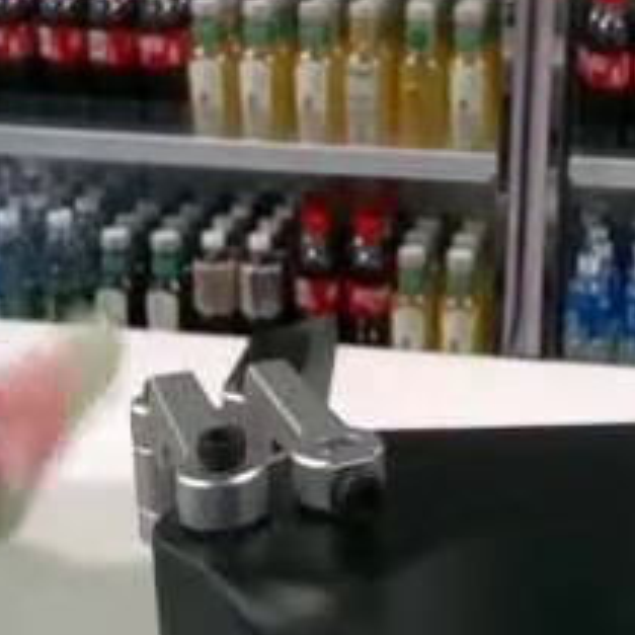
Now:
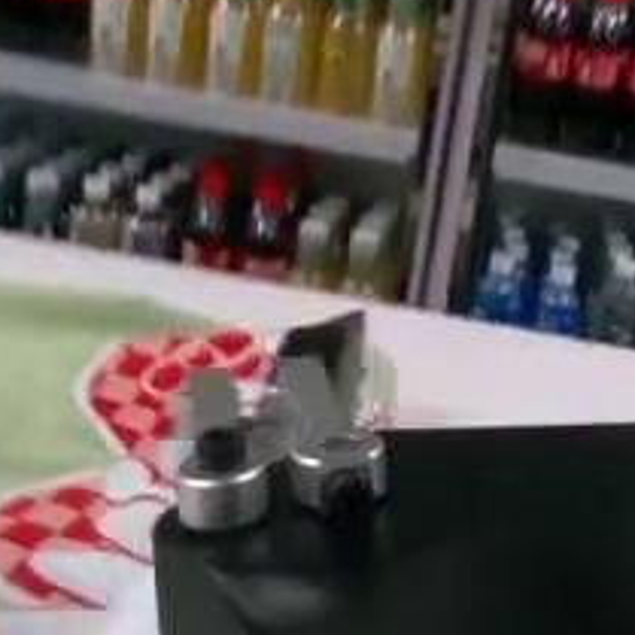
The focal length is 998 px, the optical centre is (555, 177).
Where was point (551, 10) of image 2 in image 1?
[606, 23]
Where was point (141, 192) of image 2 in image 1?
[252, 238]
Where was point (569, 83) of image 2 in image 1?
[632, 89]
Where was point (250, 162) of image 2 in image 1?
[347, 199]
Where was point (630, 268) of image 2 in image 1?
out of view
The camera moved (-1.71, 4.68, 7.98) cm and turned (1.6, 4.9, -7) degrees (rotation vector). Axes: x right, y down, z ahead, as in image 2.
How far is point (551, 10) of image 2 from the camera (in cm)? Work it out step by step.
Same point in image 1: (606, 23)
Lens distortion: small
Without the rotation = (606, 23) rotated by (-1.6, -4.9, 7) degrees = (537, 54)
Disparity in y = 54 - 10 = 44 px
Pixels from centre = 54 - 177 = -123 px
Depth = (focal length * move down - pixels from centre * move ahead) / disparity = (998 * 4.68 - (-123) * 7.98) / 44 = (4670.64 - (-981.54)) / 44 = 5652.18 / 44 = 128.5 cm
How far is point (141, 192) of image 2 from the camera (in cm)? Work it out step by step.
Same point in image 1: (252, 238)
Lens distortion: small
Without the rotation = (252, 238) rotated by (-1.6, -4.9, 7) degrees = (149, 224)
Disparity in y = 224 - 192 = 32 px
Pixels from centre = 224 - 177 = 47 px
Depth = (focal length * move down - pixels from centre * move ahead) / disparity = (998 * 4.68 - 47 * 7.98) / 32 = (4670.64 - 375.06) / 32 = 4295.58 / 32 = 134.2 cm
